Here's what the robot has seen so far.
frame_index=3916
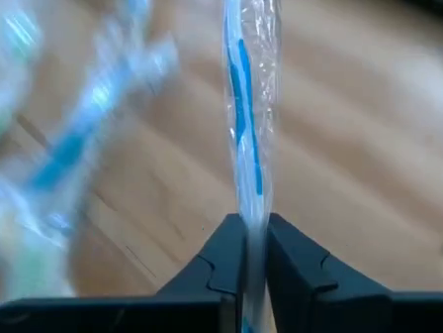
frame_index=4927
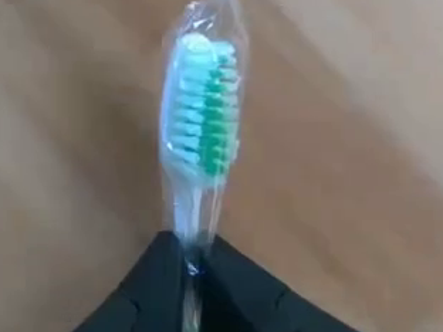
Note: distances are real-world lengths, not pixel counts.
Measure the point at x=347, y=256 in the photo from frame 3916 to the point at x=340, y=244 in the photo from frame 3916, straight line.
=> 0.6 centimetres
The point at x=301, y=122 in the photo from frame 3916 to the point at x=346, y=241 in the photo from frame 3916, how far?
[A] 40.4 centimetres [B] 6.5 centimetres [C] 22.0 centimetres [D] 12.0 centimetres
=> [B] 6.5 centimetres
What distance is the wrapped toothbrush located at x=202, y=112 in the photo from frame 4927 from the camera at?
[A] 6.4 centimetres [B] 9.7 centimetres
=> [B] 9.7 centimetres
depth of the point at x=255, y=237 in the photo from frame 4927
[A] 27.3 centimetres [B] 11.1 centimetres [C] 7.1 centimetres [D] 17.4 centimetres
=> [B] 11.1 centimetres
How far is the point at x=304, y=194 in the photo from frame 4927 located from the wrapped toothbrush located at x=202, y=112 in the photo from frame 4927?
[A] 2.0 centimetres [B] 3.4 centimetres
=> [B] 3.4 centimetres
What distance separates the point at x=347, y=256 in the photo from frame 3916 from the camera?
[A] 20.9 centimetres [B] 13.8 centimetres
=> [B] 13.8 centimetres
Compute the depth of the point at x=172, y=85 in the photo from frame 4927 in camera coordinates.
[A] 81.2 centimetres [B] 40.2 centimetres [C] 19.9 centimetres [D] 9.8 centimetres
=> [D] 9.8 centimetres
